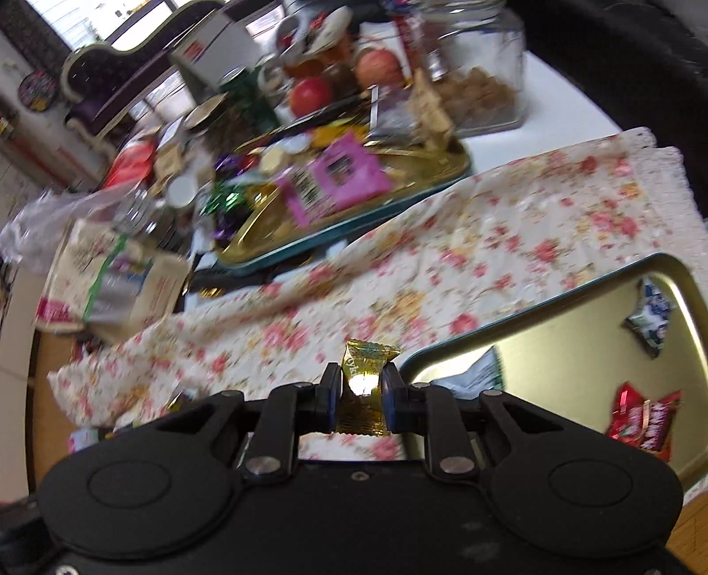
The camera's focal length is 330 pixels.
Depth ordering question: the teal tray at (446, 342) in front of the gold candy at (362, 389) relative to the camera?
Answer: No.
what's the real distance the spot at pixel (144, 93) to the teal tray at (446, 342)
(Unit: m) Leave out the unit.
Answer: 2.361
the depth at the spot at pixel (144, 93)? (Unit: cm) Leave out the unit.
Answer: 151.5
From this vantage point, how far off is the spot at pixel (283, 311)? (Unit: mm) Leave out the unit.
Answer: 353
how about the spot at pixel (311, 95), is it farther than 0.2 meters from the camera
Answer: Yes.
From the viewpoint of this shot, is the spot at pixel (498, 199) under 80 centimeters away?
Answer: Yes.
